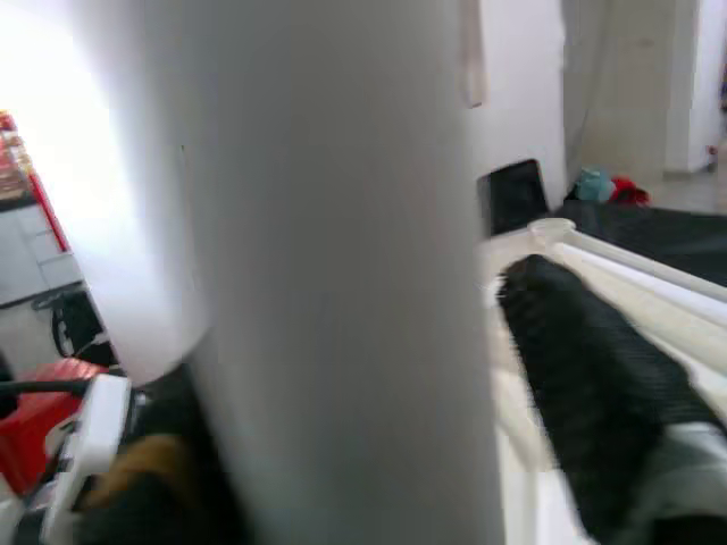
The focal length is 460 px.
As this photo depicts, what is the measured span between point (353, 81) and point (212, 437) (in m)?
0.052

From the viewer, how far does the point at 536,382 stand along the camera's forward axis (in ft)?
0.265

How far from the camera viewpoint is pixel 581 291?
3.11 inches

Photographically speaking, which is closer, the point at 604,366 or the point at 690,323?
the point at 604,366

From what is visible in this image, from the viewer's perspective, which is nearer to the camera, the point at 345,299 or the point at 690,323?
the point at 345,299

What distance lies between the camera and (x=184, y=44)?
55mm

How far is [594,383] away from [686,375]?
0.011m

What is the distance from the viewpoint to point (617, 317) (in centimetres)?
7.1

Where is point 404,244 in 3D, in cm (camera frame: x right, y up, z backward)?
(0.5, 0.3, -5.8)

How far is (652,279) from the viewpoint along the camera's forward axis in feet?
1.385

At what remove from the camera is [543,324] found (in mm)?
79

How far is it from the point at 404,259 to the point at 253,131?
0.024m

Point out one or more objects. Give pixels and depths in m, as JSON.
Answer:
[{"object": "leg", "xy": [331, 274], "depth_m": 0.059}]

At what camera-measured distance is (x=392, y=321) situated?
6.1 cm

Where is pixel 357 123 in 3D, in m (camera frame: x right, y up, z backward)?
(-0.001, 0.017, -0.054)

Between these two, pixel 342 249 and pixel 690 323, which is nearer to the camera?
pixel 342 249

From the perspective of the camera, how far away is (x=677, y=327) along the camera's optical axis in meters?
0.357
